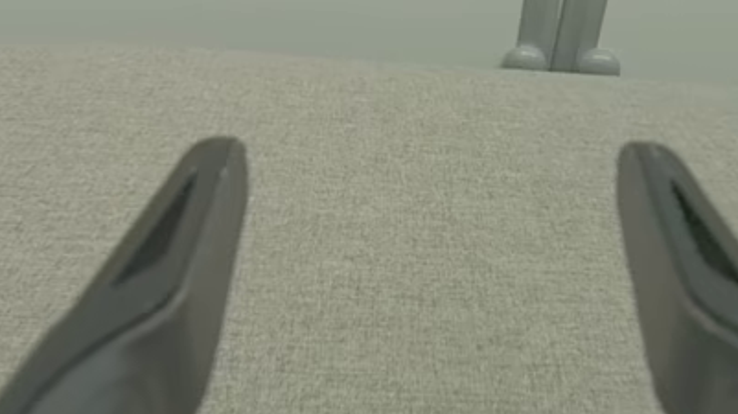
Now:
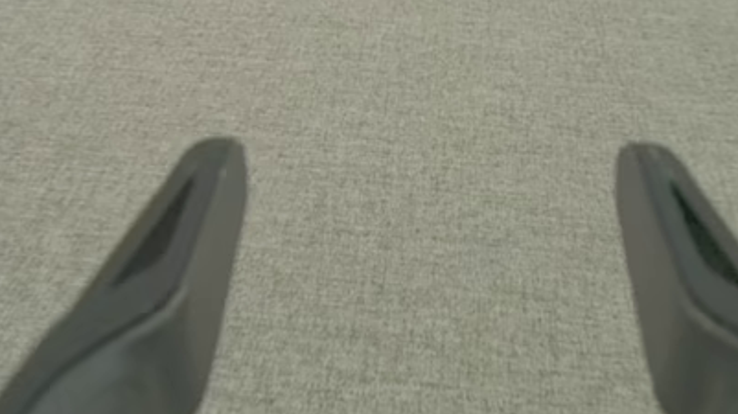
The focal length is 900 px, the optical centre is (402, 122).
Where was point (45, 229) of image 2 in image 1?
out of view
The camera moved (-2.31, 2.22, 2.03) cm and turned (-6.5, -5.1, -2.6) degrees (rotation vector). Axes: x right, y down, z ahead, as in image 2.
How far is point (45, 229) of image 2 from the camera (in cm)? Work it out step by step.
Same point in image 1: out of view, so can't triangulate
Depth by eye ≈ 23.3 cm
